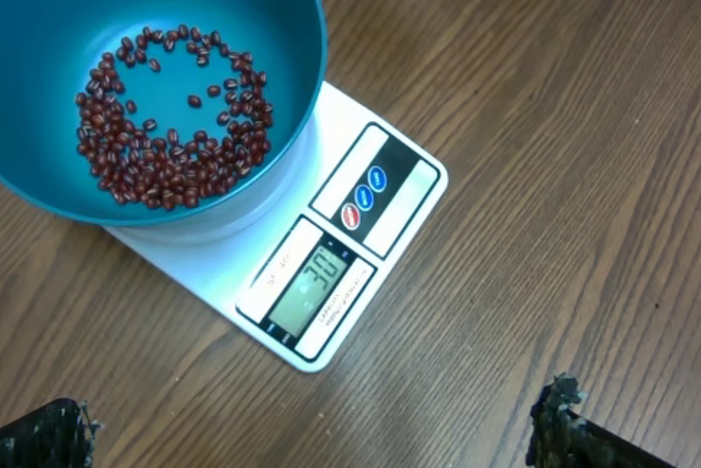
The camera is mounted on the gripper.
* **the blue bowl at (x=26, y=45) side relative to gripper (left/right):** Left
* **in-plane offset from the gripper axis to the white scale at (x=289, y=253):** Left 1.4 cm, then down 4.3 cm
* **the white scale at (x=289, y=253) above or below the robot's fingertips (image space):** Above
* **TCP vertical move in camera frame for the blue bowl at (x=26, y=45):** Up
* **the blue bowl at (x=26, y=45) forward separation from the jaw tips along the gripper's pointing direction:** 19.1 cm
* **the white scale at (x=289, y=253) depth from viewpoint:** 27.1 cm
